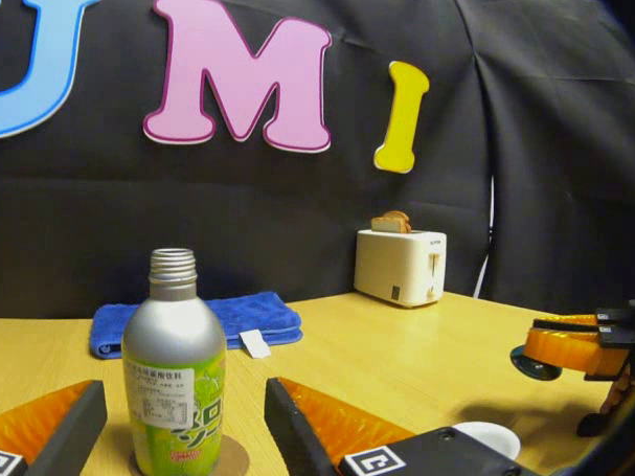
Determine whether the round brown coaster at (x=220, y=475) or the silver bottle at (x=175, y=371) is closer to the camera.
The silver bottle
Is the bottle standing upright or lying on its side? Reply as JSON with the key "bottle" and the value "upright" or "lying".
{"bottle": "upright"}
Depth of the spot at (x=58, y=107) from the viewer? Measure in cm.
26 cm
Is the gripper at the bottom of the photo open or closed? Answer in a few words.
It is open.
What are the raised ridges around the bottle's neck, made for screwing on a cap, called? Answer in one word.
Threads
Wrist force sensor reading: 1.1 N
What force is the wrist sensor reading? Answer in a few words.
1.1 N
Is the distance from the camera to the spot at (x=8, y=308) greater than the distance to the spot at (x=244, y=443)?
Yes
